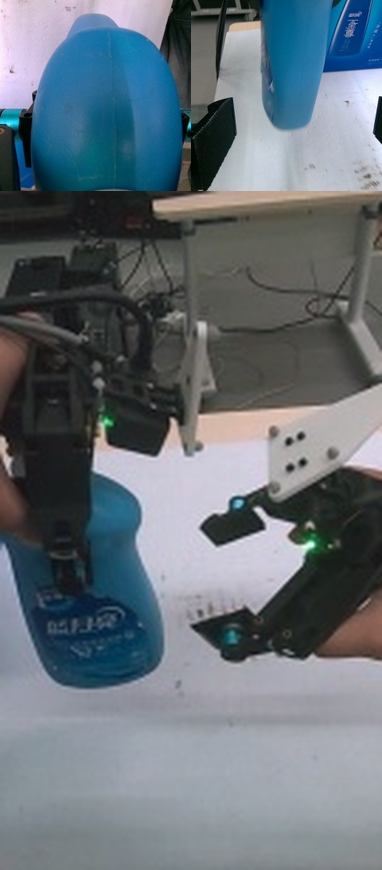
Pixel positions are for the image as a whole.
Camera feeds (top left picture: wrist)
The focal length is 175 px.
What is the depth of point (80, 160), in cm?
6.2
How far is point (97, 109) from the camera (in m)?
0.064
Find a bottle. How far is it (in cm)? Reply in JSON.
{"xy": [105, 112], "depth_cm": 6.4}
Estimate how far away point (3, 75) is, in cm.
30.9
